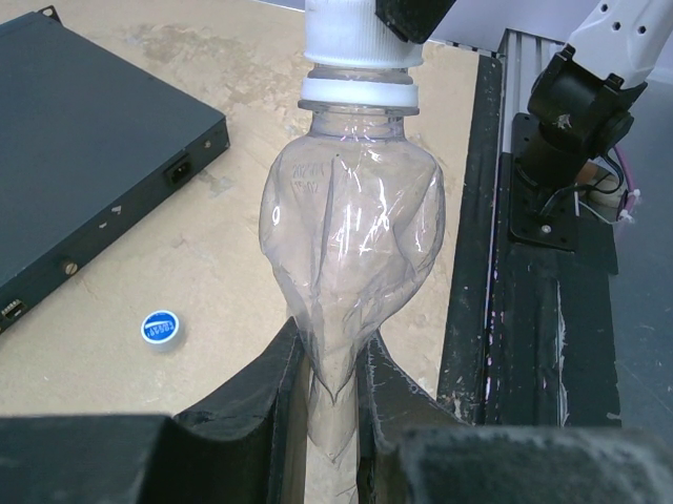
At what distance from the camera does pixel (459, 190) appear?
0.493 meters.
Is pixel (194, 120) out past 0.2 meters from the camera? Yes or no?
Yes.
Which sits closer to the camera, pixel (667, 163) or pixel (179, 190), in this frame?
Pixel (179, 190).
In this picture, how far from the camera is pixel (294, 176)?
0.118 meters.
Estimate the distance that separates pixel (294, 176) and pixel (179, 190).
0.379 meters.
